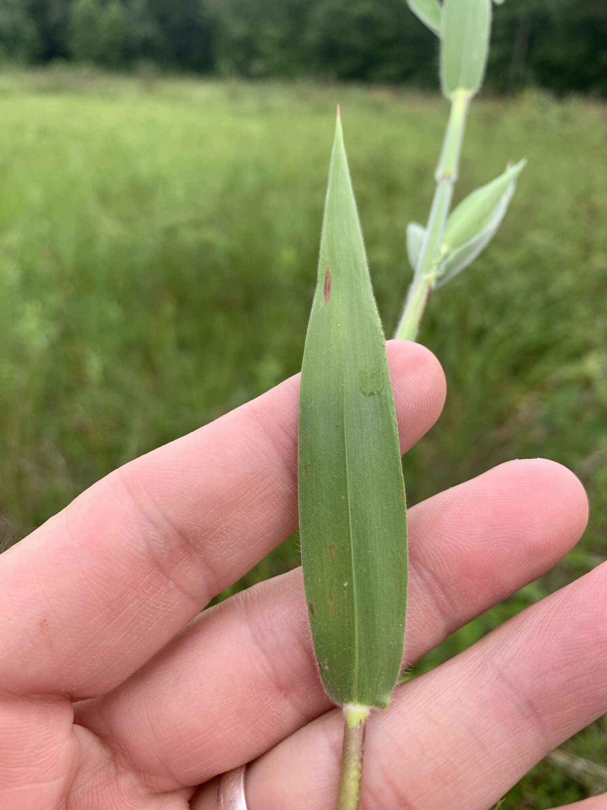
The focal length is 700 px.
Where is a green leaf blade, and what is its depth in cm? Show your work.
Pixel: (351, 469)
Edges: (339, 125), (363, 704)
Span in the image = sqrt((363 - 339)^2 + (704 - 125)^2) = 579 px
Actual span ≈ 9.1 cm
Distance from the camera = focal length * actual span / span in the image = 700 * 9.1 / 579 = 11.0 cm
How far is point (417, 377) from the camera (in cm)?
12.0
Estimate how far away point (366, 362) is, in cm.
10.8
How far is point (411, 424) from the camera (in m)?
0.123
